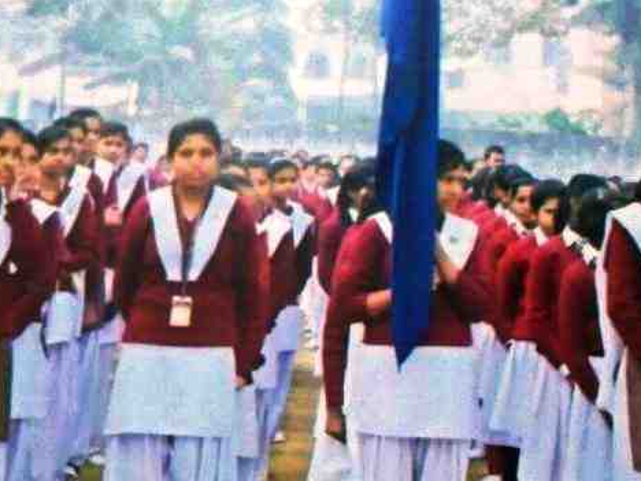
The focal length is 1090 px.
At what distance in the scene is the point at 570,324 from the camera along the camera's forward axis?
3.49 metres

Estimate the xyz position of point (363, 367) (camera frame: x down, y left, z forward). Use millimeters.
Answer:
(376, -128, 3224)

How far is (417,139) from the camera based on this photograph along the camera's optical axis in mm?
3196

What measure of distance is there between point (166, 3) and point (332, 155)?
1844 mm

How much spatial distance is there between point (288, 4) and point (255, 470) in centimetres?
500

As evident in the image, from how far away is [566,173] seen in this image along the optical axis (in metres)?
8.99

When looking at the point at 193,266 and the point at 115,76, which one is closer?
the point at 193,266

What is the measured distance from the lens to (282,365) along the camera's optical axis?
16.7 ft

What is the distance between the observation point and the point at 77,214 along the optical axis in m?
4.14

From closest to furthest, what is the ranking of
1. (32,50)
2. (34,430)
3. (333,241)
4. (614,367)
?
(614,367)
(34,430)
(333,241)
(32,50)

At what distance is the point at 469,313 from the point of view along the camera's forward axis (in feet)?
10.5

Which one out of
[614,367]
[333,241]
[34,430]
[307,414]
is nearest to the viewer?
[614,367]

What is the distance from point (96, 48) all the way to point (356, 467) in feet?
20.6

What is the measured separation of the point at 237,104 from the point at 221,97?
15 cm

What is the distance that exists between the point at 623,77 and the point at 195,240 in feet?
22.3

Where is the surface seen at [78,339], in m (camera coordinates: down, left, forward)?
(0.41, 0.99, 4.54)

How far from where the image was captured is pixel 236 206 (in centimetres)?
331

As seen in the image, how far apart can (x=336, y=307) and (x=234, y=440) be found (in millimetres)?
496

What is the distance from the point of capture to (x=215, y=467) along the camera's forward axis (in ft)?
10.6

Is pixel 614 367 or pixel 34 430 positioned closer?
pixel 614 367

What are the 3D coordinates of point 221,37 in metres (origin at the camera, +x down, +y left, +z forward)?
(-1.66, 0.81, 8.92)

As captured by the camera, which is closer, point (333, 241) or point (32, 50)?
point (333, 241)

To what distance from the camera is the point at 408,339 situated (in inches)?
120
